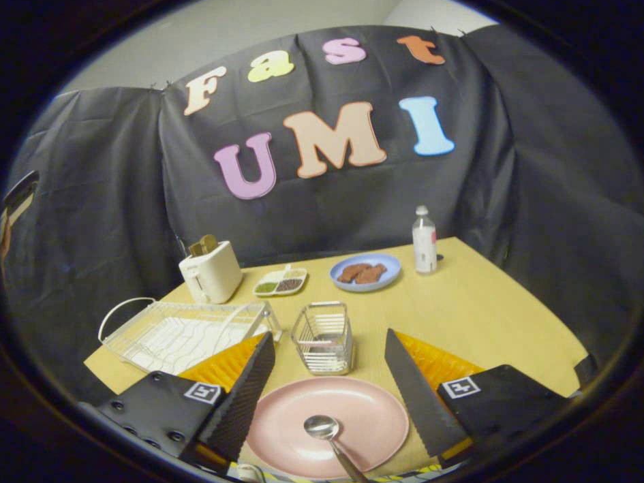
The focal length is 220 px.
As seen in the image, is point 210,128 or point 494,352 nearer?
point 494,352

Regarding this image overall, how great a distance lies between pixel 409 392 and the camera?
3.16 inches

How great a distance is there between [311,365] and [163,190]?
1.292m

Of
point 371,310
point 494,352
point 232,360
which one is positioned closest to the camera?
point 232,360

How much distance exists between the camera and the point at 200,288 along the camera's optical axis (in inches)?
23.31

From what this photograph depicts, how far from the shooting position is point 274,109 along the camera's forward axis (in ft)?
2.607

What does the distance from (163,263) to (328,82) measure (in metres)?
1.354

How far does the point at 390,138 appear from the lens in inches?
29.80

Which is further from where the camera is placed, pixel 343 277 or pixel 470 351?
pixel 343 277

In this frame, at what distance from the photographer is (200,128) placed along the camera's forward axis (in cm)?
87.2

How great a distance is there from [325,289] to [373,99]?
0.847 metres

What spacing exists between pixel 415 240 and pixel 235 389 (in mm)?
553

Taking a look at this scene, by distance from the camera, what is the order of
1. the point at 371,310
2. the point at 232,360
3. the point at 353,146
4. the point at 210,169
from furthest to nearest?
the point at 210,169 > the point at 353,146 > the point at 371,310 > the point at 232,360

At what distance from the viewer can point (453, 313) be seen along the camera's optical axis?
371 mm

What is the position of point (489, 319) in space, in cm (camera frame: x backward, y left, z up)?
(-31.0, -31.7, -16.8)

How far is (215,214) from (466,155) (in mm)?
1156

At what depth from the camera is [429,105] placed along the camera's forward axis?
0.672 m

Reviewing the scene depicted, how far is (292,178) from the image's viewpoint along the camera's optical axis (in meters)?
0.880

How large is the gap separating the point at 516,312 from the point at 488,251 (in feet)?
1.899

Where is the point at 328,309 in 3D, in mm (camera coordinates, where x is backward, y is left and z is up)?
(-511, -15, -187)

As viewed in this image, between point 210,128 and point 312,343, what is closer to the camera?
point 312,343

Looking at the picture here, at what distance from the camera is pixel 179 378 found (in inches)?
2.50

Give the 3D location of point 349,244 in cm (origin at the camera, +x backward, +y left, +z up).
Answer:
(-92.3, -11.3, -1.3)
